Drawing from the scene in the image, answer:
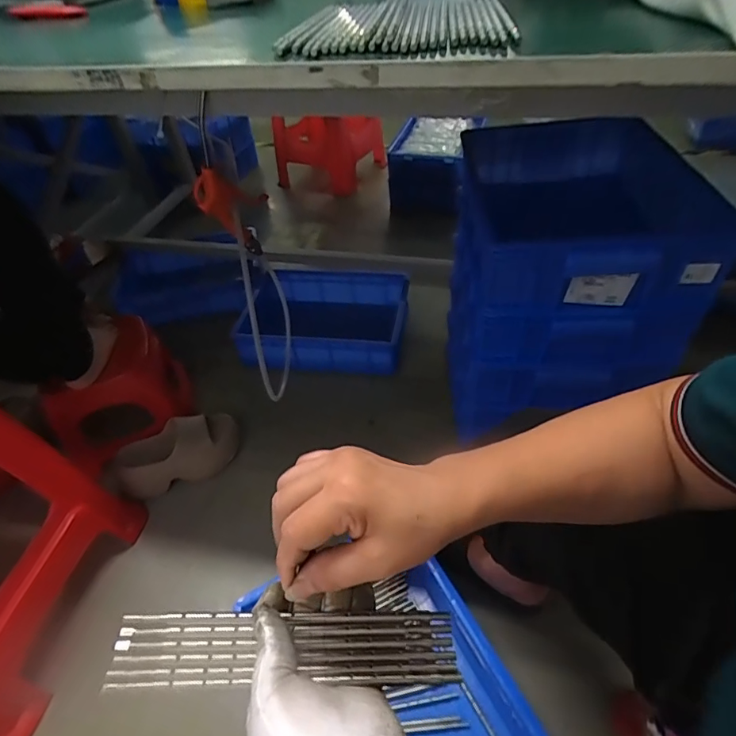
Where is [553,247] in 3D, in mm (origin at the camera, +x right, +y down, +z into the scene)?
(217, -140, 547)

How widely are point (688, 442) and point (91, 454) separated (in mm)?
1047

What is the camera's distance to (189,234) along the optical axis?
1.43 meters

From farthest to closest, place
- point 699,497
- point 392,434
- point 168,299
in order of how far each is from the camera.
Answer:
point 168,299 → point 392,434 → point 699,497

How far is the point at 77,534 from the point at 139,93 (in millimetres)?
680

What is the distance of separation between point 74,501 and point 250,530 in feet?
0.96

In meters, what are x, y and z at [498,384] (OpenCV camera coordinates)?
(0.204, 0.025, 0.733)

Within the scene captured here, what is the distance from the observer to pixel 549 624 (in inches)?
28.71

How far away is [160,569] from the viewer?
829 mm

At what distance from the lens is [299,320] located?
1479 millimetres

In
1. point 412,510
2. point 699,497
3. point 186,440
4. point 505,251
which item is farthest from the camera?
point 186,440

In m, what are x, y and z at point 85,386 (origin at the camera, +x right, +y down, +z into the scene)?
(-0.534, 0.035, 0.883)

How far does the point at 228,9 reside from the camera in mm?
732

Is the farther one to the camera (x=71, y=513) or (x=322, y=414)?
(x=322, y=414)

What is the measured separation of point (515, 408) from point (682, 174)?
45.0cm

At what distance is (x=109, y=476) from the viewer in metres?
0.95

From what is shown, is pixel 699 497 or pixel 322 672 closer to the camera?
pixel 322 672

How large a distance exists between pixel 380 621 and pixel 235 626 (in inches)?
3.83

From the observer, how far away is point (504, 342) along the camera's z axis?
651 mm

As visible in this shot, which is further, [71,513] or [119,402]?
[119,402]

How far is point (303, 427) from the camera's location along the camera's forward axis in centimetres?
103.9

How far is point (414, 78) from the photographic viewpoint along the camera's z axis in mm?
378

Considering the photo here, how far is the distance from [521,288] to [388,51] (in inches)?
12.28
